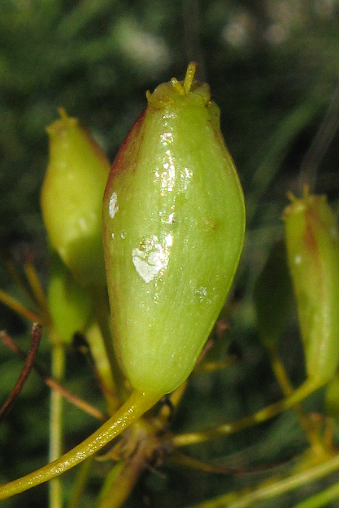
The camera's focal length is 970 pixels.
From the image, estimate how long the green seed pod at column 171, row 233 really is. About 0.5 in.
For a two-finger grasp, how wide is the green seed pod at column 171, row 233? About 0.2 in.
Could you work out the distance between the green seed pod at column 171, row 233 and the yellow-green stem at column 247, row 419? About 0.6 in.
